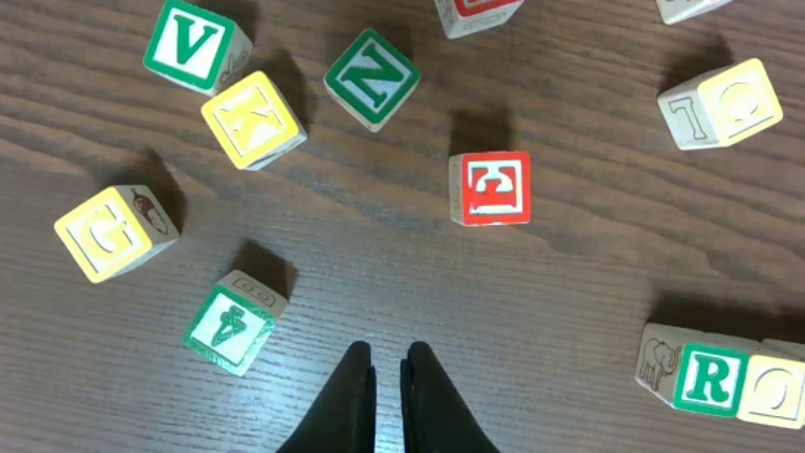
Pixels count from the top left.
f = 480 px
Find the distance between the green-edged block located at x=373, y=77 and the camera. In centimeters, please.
It's about 19.4 centimeters away.
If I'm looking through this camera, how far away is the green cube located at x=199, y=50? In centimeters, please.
It's 19.1 centimeters away.
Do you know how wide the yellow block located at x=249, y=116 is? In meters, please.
roughly 0.031 meters
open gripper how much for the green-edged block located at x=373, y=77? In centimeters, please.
I'd estimate 3.0 centimeters.
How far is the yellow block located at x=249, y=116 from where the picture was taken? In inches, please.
7.6 inches.
